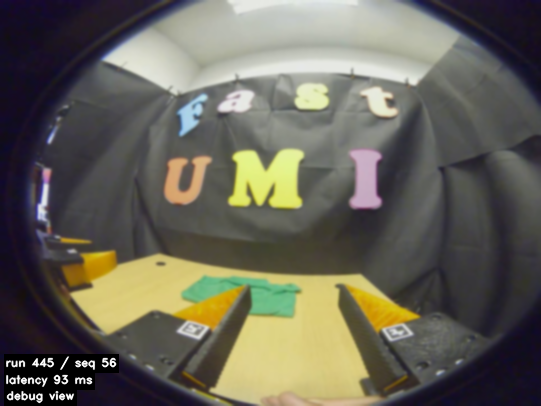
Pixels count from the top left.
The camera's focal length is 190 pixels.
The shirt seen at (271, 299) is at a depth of 0.53 m.
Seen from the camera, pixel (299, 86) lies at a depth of 0.91 m.
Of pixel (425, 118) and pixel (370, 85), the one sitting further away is pixel (370, 85).
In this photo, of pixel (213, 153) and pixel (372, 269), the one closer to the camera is pixel (372, 269).
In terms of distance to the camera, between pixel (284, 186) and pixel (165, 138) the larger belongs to pixel (165, 138).
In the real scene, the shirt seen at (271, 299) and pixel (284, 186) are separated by 0.54 m, point to point.
